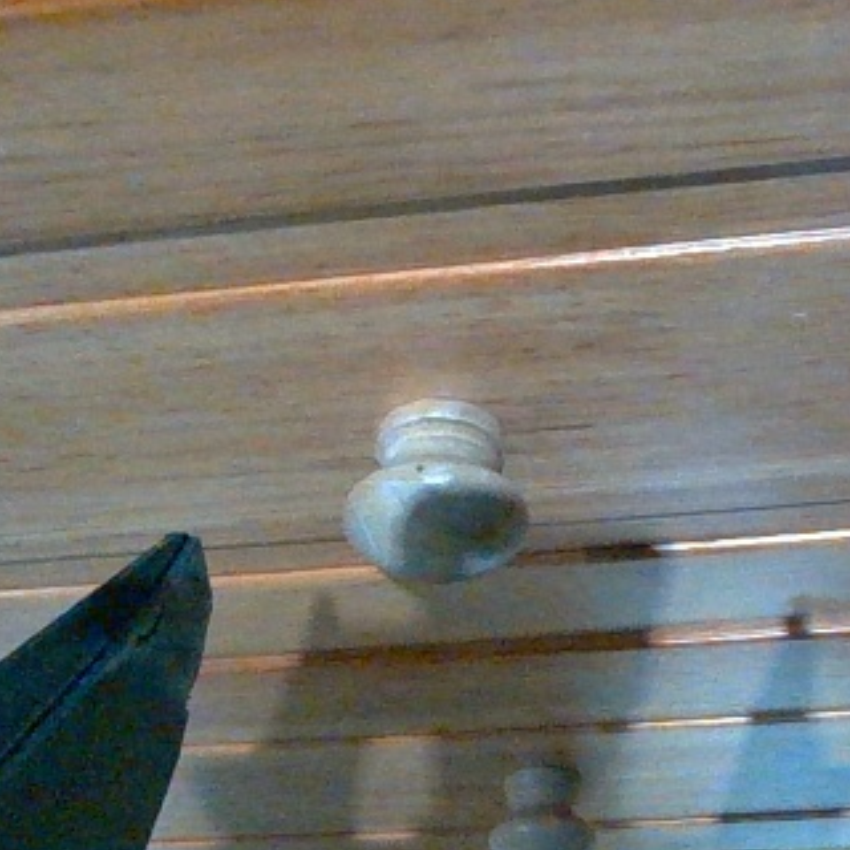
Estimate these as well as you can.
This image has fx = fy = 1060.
Which side of the fingers is the round drawer knob seen at (436,516) on, and how far over? Measure in inches.
Answer: 0.8 inches left
how far is the round drawer knob seen at (436,516) in front of gripper along the direction its pointing
Measure in inches.
Answer: approx. 1.0 inches
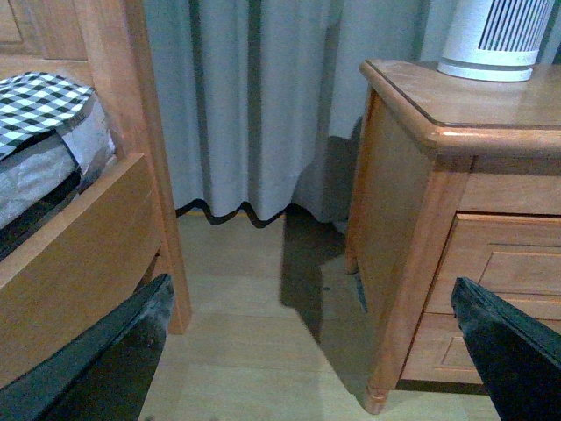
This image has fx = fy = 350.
Which side of the fingers is the drawer seen at (509,253) on, and how far over? Measure in inches.
Answer: 9.6 inches right
how far is the drawer seen at (509,253) in front of gripper along the direction its pointing
Measure in inches.
Answer: approx. 9.1 inches
